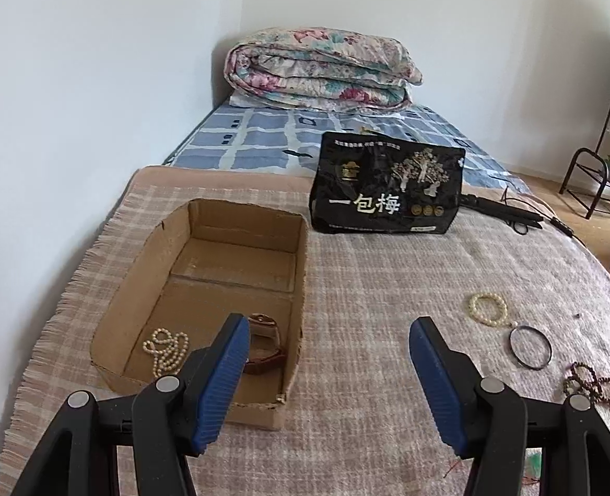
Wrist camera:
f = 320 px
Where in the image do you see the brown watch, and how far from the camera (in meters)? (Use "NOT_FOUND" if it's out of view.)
<266, 351>, 0.303 metres
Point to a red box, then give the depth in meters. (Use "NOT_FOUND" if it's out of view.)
NOT_FOUND
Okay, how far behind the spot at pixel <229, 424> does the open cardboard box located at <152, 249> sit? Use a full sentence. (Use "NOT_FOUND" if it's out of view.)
Along the optical axis, the open cardboard box located at <152, 249> is offset behind the spot at pixel <229, 424> by 0.090 metres.
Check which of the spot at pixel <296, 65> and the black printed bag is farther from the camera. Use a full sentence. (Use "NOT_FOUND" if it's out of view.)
Of the two, the spot at pixel <296, 65> and the black printed bag, the farther is the spot at pixel <296, 65>.
